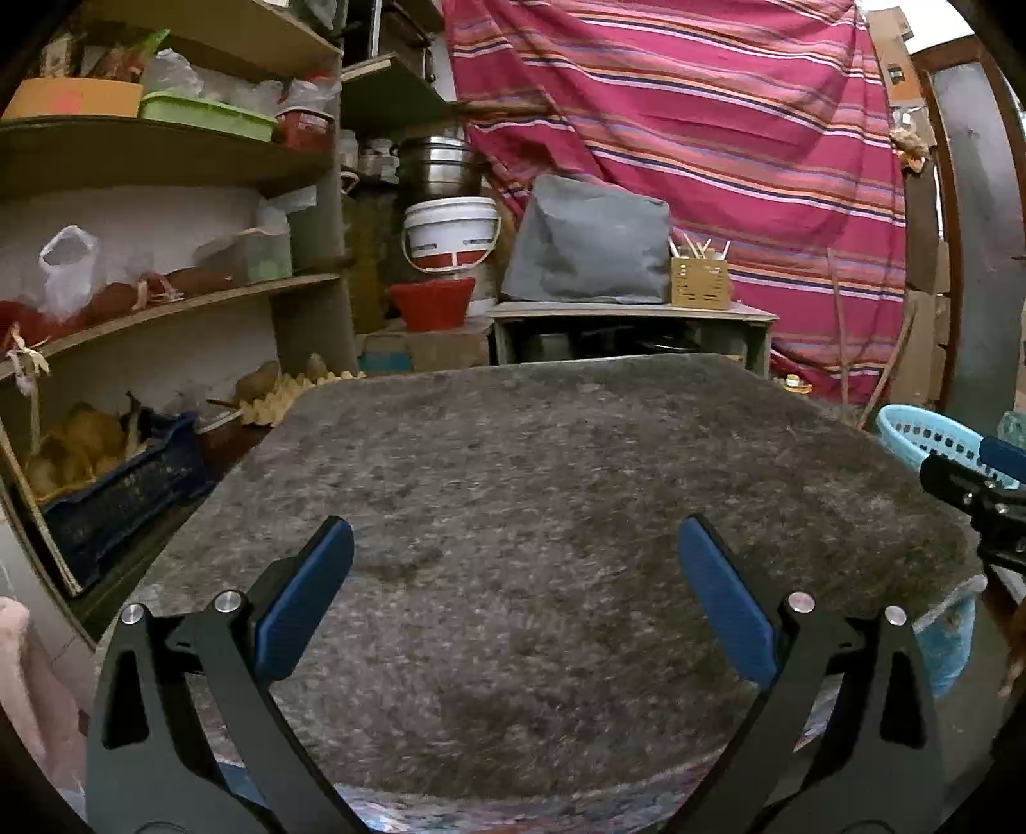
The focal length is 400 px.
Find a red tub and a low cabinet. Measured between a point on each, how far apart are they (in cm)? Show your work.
Red tub: at (433, 305), depth ≈ 96.5 cm
Low cabinet: at (635, 328), depth ≈ 108.7 cm
Offset in the image plane ≈ 55.3 cm
Depth offset = 108.7 - 96.5 = 12.2 cm
Total distance = √(offset in the image plane² + depth offset²) = √(55.3² + 12.2²) = 56.6 cm
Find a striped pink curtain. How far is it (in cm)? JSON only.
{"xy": [706, 129], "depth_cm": 100.5}
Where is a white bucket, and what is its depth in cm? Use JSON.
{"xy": [453, 235], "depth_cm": 108.1}
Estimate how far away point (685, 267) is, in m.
0.909
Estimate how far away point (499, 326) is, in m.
1.008
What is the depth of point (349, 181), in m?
0.961
